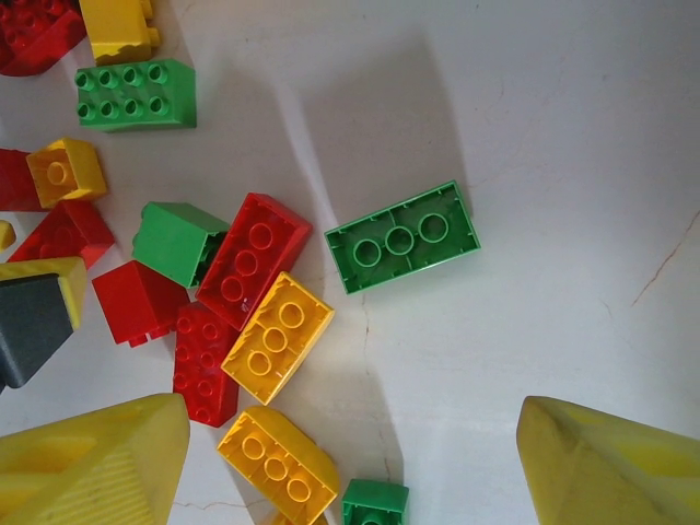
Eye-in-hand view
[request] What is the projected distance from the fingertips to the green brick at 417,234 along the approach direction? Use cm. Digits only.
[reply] 11.0
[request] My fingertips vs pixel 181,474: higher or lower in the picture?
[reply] Higher
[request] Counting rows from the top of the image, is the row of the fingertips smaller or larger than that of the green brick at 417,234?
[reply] Larger
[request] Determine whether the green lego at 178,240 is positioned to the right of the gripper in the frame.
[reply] No
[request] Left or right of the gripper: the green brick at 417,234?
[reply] right
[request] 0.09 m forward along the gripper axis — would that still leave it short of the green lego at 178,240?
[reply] Yes
